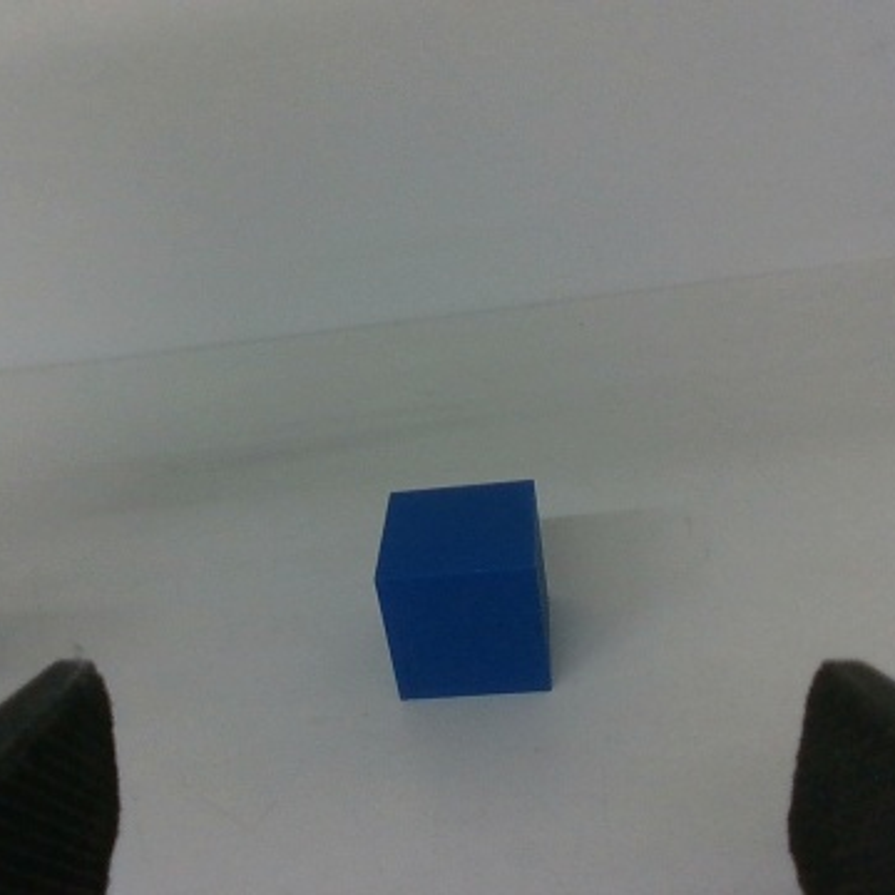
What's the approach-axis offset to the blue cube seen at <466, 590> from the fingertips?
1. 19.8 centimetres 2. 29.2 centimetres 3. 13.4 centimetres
1.
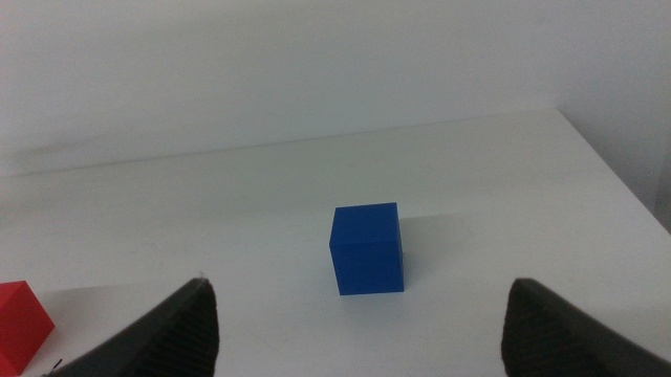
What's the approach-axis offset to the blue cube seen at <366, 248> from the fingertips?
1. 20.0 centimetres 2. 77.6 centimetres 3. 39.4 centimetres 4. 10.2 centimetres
1.
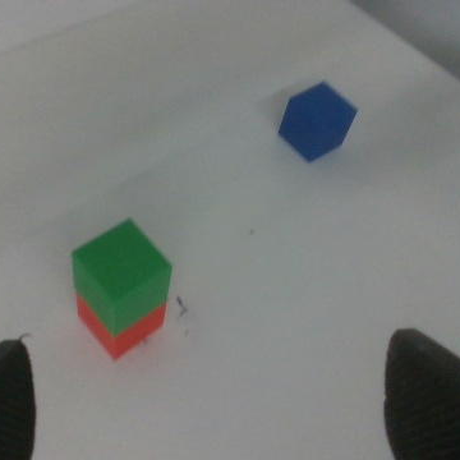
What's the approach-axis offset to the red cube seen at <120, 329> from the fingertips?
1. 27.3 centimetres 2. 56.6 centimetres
1.
